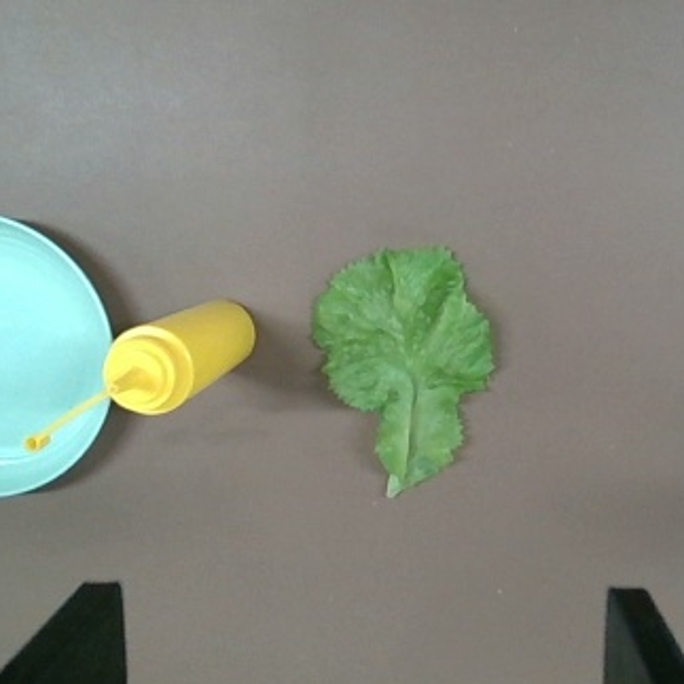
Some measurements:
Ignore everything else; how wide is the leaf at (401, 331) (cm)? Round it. Around 11 cm, I'd say.
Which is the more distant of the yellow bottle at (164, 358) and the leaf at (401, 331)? Looks like the leaf.
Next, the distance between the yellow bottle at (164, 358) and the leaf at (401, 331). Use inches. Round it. Just about 7 in.
